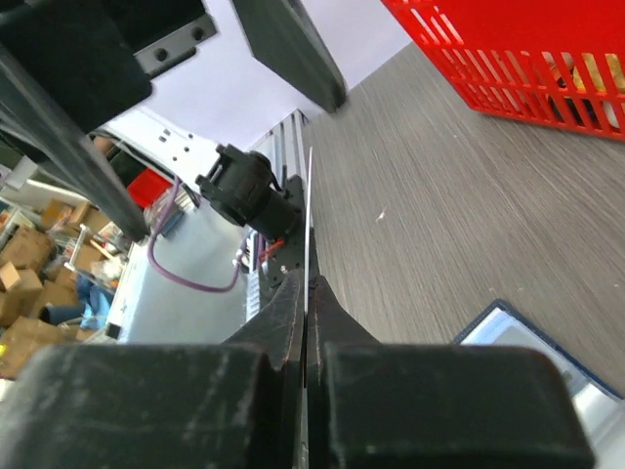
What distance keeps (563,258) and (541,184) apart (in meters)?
0.078

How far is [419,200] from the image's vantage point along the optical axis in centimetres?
42.8

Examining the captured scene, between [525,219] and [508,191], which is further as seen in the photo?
[508,191]

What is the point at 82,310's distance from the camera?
314.8 centimetres

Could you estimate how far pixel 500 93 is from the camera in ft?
1.162

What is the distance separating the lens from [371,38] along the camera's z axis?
0.670 metres

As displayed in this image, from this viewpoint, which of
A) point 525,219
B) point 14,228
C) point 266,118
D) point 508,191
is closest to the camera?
point 525,219

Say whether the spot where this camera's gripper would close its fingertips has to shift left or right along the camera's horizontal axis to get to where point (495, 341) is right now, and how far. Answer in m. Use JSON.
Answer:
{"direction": "right", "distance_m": 0.142}

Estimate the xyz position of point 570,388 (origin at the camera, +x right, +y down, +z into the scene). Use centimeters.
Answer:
(16.6, 9.9, 24.4)

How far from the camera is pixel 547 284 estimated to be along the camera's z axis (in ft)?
0.969

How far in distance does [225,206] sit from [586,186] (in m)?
0.373

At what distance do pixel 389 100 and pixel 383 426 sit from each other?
594 mm

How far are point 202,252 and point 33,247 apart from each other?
364.7cm

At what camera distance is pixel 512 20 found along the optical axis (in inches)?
10.24

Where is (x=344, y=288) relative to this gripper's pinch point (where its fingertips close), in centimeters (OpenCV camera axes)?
(3.7, 4.4, 28.6)

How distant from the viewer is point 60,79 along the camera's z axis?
0.148 metres

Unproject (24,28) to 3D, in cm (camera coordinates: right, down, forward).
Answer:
(-10.2, -7.3, 13.4)

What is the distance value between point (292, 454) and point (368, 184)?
452mm

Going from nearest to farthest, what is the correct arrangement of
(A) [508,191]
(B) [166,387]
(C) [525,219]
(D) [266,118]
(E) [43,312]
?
1. (B) [166,387]
2. (C) [525,219]
3. (A) [508,191]
4. (D) [266,118]
5. (E) [43,312]

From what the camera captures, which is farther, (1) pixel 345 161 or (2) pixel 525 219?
(1) pixel 345 161

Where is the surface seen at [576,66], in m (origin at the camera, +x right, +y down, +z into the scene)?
(0.183, -0.117, 0.264)

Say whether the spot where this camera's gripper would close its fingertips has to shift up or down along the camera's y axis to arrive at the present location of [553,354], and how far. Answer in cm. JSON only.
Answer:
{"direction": "down", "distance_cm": 6.3}

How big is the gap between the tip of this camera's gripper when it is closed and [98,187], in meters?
0.078

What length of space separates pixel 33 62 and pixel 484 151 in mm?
389

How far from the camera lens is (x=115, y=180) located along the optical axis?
0.125 metres

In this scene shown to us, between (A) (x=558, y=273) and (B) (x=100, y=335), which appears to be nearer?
(A) (x=558, y=273)

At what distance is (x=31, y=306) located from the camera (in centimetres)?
313.8
